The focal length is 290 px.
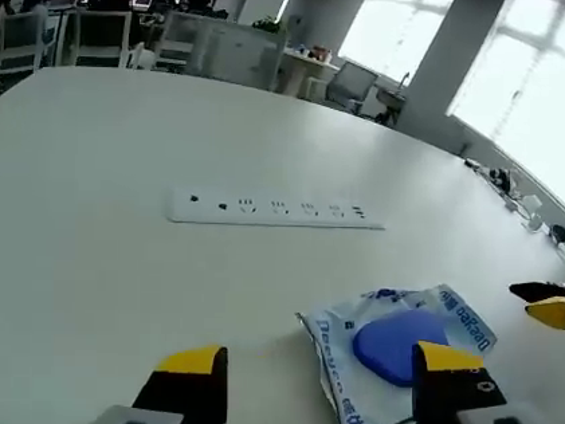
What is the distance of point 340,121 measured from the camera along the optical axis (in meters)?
0.806

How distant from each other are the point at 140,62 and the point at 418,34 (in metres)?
2.968

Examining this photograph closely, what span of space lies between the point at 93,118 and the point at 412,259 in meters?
0.541

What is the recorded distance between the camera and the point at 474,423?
1.77 inches

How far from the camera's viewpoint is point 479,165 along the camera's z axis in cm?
128.9

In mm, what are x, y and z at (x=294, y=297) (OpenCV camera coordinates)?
(10, 75, 244)

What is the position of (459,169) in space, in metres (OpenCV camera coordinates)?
(0.734, -0.187, 1.012)

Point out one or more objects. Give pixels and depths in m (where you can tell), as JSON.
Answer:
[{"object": "white table", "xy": [85, 239], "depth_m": 0.210}, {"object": "clear plastic packet", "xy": [399, 345]}, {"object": "long white power strip", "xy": [277, 209], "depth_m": 0.340}]

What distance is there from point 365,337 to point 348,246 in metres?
0.134

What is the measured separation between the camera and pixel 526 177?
5.245ft

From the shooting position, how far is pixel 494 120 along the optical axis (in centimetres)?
187.9

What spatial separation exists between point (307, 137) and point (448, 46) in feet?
9.140

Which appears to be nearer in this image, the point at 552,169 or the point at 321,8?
the point at 552,169

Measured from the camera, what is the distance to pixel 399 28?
111.87 inches

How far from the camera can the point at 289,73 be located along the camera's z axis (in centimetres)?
319.2

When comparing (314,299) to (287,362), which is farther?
(314,299)

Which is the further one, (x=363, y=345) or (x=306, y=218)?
(x=306, y=218)

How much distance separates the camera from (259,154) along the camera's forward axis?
0.445 metres
